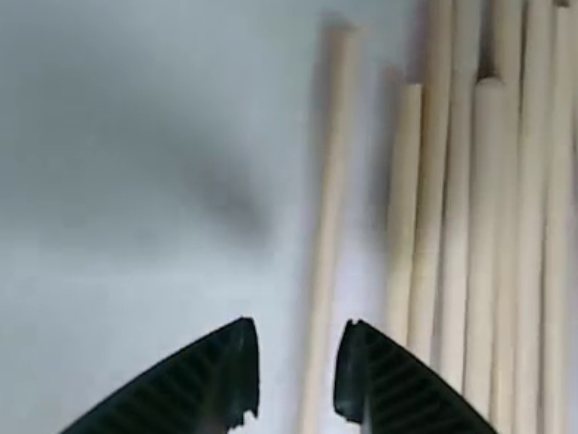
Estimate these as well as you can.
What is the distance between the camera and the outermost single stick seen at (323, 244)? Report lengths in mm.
144 mm
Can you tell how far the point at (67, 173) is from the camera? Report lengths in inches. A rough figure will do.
5 in
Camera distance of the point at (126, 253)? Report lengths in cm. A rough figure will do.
14 cm
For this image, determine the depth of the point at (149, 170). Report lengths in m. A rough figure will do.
0.14 m
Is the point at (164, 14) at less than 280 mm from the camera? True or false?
true
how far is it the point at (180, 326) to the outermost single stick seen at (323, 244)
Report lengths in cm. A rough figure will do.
4 cm
